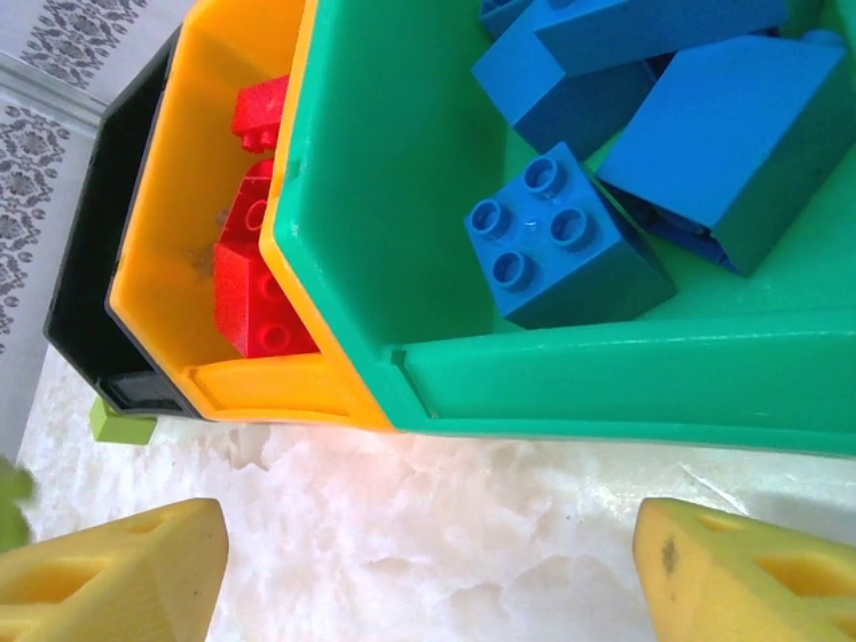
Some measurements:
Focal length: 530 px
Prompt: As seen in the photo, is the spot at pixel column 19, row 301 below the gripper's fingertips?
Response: no

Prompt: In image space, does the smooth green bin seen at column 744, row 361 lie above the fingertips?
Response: yes

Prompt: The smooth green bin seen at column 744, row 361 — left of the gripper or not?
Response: no

